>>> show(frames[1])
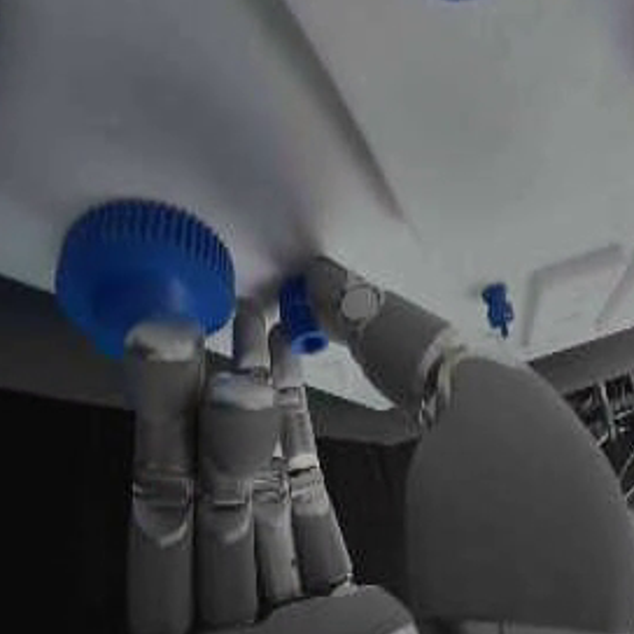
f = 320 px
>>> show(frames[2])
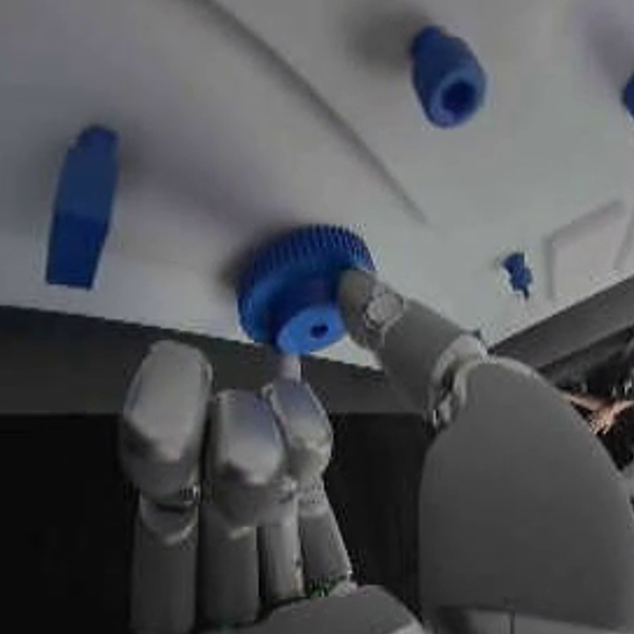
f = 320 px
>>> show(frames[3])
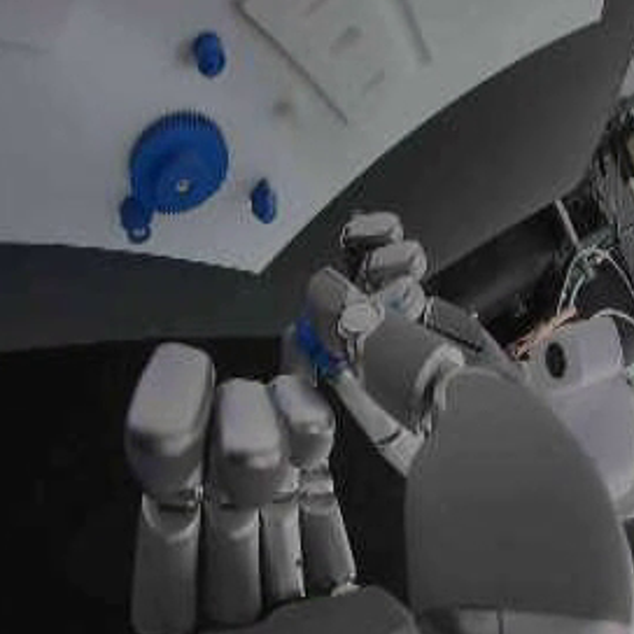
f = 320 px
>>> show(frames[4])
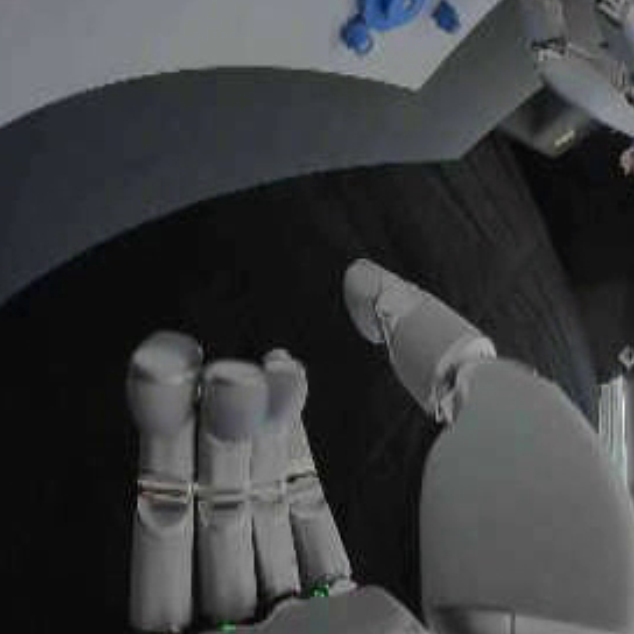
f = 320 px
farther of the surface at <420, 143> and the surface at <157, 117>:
surface at <420, 143>
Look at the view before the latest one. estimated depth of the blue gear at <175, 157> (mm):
172
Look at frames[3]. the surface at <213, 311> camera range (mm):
401
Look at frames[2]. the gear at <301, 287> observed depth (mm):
124
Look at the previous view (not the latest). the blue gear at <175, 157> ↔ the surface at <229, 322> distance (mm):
300
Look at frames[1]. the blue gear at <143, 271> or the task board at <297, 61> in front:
task board
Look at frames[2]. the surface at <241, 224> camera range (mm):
112
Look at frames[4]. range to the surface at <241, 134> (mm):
273
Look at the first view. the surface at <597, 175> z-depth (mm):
81
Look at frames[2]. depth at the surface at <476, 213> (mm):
122
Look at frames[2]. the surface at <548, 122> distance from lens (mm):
87
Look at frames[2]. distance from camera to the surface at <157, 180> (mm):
87
